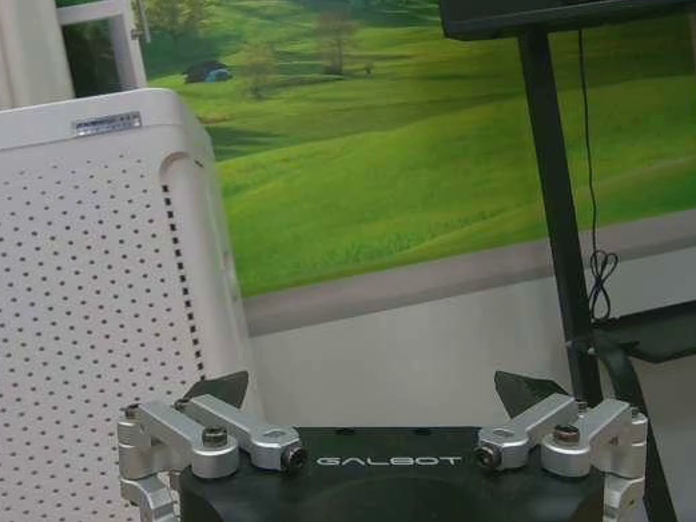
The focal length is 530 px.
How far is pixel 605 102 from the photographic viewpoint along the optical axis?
1.13 meters

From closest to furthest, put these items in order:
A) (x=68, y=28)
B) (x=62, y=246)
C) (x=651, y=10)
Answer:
(x=62, y=246)
(x=651, y=10)
(x=68, y=28)

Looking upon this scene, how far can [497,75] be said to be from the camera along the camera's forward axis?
1.10 m

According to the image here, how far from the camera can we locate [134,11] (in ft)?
3.40

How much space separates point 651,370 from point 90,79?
133.4 centimetres

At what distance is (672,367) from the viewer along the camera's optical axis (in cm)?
116.6

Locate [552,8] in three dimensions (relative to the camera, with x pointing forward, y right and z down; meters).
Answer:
(0.850, 0.331, -0.410)

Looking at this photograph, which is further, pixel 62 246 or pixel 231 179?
pixel 231 179

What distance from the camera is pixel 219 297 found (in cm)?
62.0

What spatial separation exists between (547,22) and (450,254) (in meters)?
0.47

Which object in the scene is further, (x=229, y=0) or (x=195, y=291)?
(x=229, y=0)

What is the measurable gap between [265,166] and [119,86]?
32.5 centimetres

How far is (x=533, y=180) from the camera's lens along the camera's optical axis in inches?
44.12

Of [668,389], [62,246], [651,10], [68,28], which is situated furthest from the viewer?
[668,389]

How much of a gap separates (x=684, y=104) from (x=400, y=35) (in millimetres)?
642

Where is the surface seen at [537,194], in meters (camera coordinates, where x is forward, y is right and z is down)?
(1.124, 0.404, -0.143)

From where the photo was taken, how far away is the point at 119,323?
555 mm

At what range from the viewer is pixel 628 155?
1.14 m

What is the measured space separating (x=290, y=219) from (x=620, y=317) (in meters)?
0.72

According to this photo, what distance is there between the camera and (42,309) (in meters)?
0.55

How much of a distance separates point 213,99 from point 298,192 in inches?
9.98

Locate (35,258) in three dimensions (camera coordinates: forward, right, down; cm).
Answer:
(54.4, -32.6, -0.3)

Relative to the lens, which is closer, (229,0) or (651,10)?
(651,10)
